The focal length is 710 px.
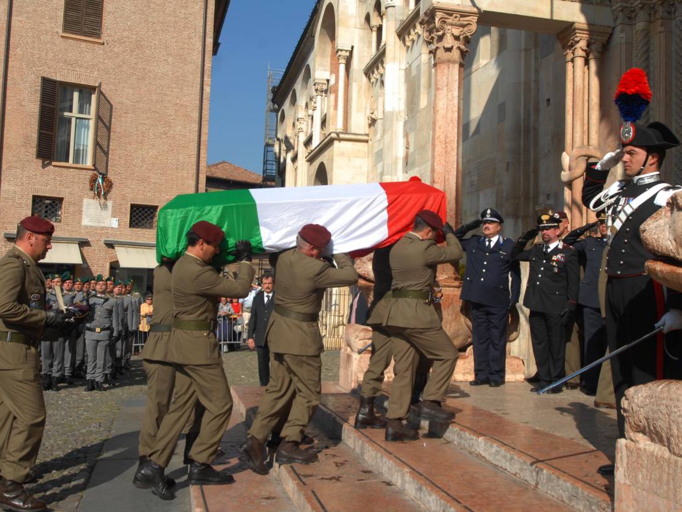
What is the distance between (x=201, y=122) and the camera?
78.7 feet

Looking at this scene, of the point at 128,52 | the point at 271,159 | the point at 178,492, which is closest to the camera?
the point at 178,492

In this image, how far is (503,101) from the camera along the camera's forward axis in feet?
43.9

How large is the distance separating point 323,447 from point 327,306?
14388 millimetres

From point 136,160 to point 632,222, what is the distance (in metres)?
21.1

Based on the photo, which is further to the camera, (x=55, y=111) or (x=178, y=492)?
(x=55, y=111)

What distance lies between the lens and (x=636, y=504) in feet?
9.70

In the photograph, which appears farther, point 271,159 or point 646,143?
point 271,159

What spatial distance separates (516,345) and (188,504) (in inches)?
213

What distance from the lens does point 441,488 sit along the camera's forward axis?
418 cm

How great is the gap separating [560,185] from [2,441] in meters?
9.59

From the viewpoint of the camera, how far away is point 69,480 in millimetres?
5665

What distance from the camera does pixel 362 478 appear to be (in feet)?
16.5

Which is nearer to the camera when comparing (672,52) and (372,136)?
(672,52)

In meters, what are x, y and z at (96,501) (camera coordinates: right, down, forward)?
(-1.76, 1.77, 5.14)

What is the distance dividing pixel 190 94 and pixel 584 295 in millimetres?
19048

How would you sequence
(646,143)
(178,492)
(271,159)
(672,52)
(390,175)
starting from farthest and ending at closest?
(271,159) > (390,175) > (672,52) > (178,492) > (646,143)

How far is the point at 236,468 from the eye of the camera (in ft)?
18.8

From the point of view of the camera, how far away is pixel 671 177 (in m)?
9.58

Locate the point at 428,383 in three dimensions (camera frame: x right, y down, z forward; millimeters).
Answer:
(700, 1015, 5712)

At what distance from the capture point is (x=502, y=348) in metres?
7.83

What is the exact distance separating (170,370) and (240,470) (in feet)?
3.45

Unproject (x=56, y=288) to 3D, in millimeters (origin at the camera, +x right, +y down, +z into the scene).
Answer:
(-2745, 312, 6868)
